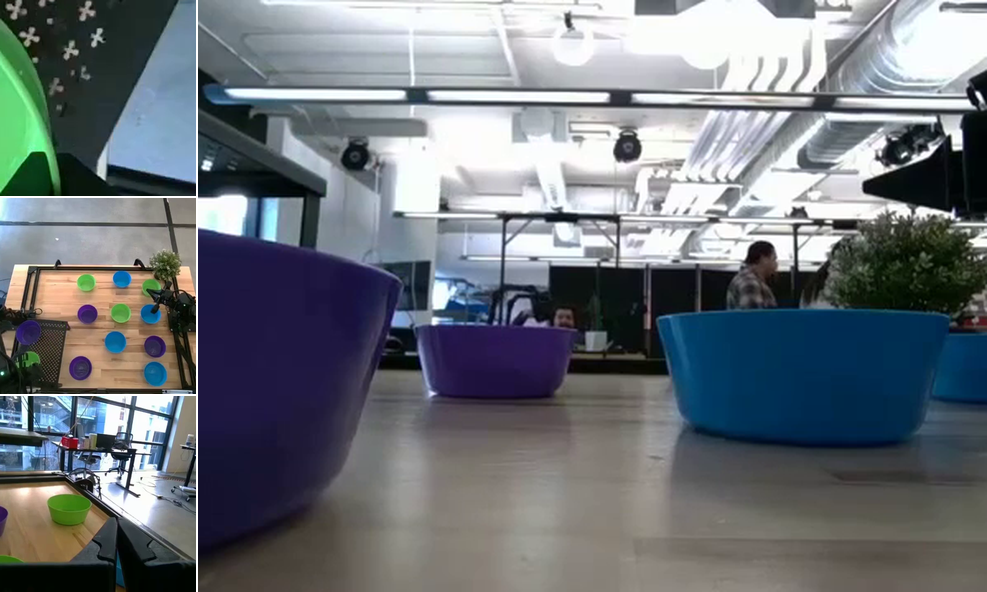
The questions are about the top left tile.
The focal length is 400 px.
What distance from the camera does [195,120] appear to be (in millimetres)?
1033

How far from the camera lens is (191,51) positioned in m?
0.96

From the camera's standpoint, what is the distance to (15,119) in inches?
5.11

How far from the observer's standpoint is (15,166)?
0.13 m

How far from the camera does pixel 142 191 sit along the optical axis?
1.120 ft

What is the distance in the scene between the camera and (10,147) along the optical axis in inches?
5.25

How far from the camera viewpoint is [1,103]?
0.427 ft
